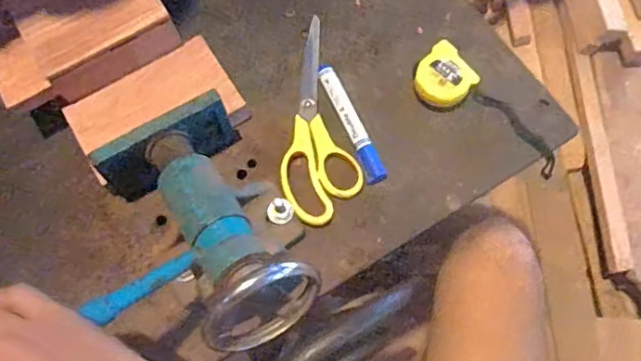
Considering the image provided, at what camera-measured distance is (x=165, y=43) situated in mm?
546

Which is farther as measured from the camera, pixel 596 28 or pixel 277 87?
pixel 596 28

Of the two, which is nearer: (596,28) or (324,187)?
(324,187)

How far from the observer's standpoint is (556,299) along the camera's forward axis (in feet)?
3.447

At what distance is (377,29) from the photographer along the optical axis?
595 mm

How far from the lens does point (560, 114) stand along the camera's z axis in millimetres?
551

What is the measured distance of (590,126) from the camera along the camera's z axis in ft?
3.697

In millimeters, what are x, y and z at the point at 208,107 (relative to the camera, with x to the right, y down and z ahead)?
(-101, -66, 489)

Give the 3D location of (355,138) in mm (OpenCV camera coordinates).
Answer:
(36, -41, 535)

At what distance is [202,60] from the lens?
55.2cm

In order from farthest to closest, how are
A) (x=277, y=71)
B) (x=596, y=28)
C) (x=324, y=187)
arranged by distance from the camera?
(x=596, y=28) > (x=277, y=71) > (x=324, y=187)

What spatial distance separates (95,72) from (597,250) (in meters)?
0.997

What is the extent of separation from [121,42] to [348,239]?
285 millimetres

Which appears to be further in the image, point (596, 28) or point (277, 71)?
point (596, 28)

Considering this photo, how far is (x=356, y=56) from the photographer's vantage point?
58.1cm

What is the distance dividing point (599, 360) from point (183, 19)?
3.035 ft

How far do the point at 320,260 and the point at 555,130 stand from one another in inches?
10.84

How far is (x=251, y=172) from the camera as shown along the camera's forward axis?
0.537 m

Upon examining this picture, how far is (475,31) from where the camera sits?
0.587m

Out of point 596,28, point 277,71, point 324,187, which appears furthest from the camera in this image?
point 596,28

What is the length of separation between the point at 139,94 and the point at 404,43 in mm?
284

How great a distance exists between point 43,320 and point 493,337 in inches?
14.06

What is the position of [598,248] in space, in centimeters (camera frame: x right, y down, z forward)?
(57.2, 13.9, 108.0)
